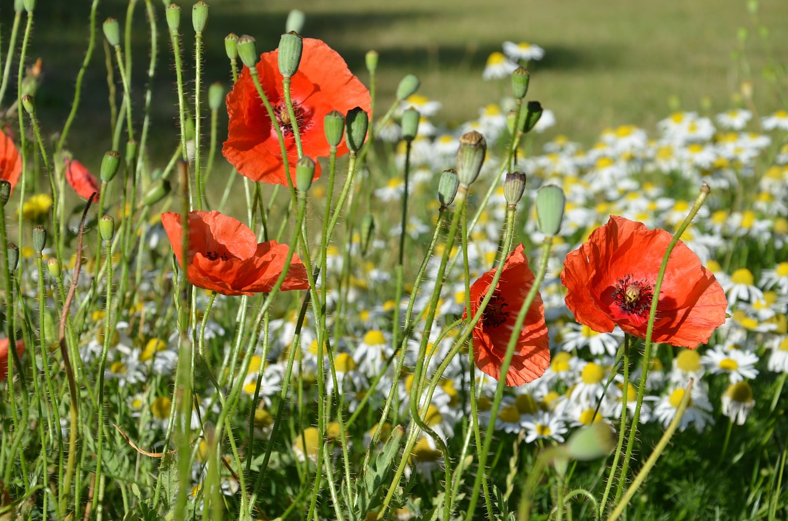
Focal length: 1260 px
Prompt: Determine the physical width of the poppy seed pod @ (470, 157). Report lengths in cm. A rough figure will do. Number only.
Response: 1

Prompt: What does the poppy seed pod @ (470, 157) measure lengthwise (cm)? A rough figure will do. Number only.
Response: 2

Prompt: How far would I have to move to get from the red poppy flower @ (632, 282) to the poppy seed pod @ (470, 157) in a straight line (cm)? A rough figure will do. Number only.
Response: 14

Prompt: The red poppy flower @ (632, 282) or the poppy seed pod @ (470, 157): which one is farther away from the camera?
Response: red poppy flower

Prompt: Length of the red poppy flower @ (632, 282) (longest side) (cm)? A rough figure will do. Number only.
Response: 7

